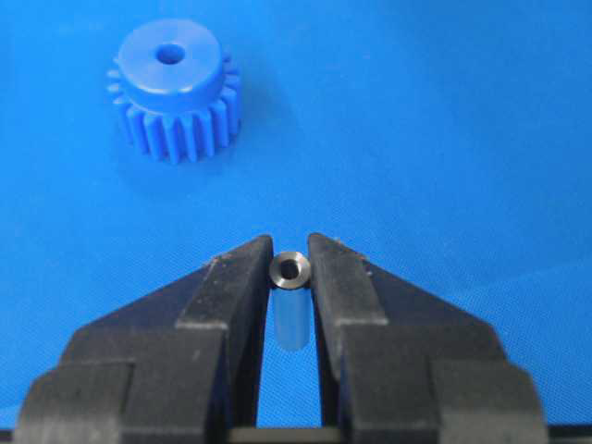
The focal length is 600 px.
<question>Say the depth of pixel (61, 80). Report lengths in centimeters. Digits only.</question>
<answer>32.9</answer>
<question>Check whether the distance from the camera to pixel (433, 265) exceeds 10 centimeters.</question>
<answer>yes</answer>
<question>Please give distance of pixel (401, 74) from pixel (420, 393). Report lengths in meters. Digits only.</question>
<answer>0.290</answer>
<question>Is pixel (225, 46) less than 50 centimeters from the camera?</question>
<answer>yes</answer>
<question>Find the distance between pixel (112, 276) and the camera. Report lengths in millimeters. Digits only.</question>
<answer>268</answer>
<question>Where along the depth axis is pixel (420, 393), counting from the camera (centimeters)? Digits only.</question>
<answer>7.8</answer>
